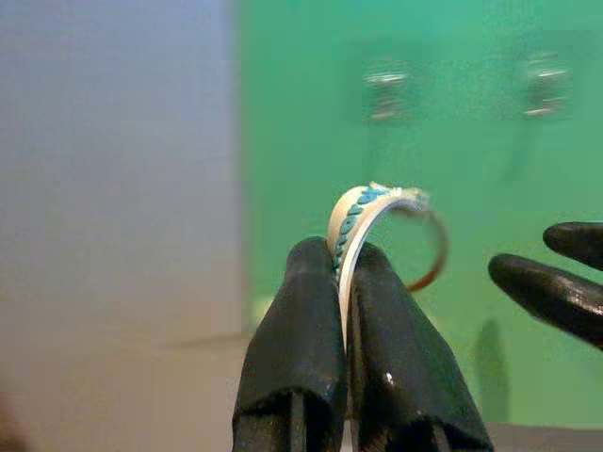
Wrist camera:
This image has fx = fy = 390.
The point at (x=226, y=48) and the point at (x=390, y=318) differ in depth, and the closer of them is the point at (x=390, y=318).
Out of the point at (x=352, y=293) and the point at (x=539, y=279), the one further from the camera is the point at (x=539, y=279).
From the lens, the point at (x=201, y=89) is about 0.29 m away.
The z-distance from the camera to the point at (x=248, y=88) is 0.27 m.
